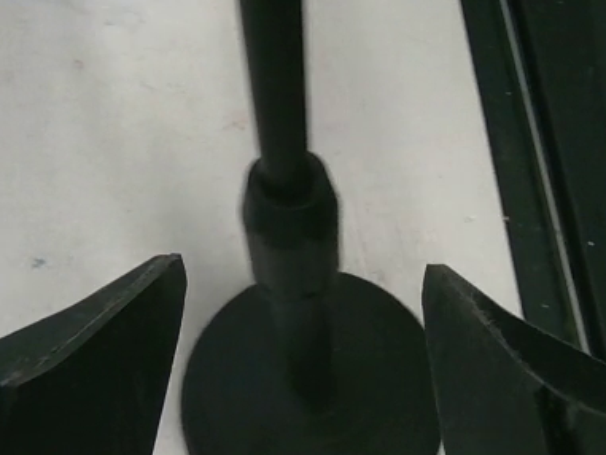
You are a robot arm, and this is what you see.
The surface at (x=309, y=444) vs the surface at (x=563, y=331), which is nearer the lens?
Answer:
Going with the surface at (x=309, y=444).
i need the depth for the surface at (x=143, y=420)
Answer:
Estimated at 12.3 cm.
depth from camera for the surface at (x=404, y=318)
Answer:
The surface at (x=404, y=318) sits about 28.5 cm away.
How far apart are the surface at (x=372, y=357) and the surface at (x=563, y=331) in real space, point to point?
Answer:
That's roughly 10.7 cm.
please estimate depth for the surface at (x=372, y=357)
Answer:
Looks like 27.7 cm.
